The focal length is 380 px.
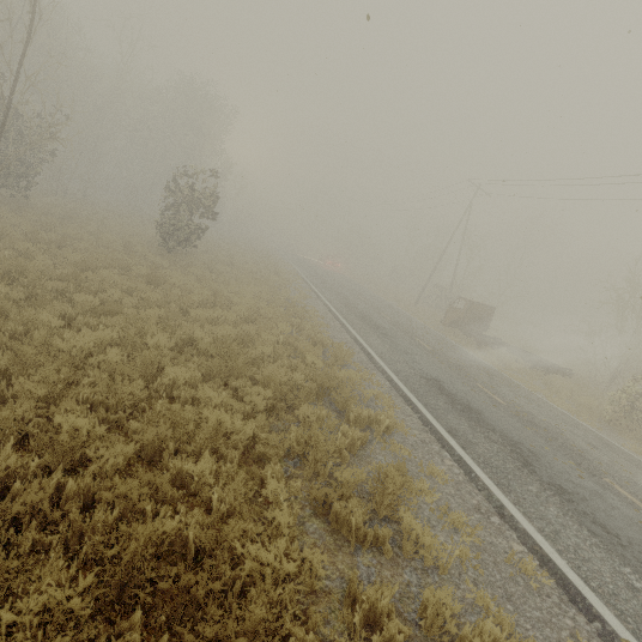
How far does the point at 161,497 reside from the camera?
4.53m

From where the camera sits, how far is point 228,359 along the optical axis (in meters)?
8.63

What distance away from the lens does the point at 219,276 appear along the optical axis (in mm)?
18123

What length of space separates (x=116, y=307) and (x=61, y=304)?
1.15m

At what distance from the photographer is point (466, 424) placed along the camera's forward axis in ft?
31.2

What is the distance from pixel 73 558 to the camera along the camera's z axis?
371cm

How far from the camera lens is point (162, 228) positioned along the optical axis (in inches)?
757

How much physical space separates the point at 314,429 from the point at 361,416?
7.02 ft

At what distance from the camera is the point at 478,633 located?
146 inches

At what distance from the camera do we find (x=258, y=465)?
600 centimetres

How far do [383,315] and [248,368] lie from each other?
14353 mm

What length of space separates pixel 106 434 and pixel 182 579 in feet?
9.69

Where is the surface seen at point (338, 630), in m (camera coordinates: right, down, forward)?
(0.16, 2.97, 3.78)

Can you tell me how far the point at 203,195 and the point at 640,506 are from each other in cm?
1962

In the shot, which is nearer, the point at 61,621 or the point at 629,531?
the point at 61,621

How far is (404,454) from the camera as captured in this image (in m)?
7.47

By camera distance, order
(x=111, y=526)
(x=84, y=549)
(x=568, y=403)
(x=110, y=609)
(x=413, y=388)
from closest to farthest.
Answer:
(x=110, y=609), (x=84, y=549), (x=111, y=526), (x=413, y=388), (x=568, y=403)

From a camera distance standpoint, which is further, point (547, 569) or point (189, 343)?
point (189, 343)

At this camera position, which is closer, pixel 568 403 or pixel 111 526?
pixel 111 526

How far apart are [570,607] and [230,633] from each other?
4486 mm

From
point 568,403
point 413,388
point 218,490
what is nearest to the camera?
point 218,490

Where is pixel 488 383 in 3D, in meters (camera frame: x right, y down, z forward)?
(6.02, 2.26, 14.07)
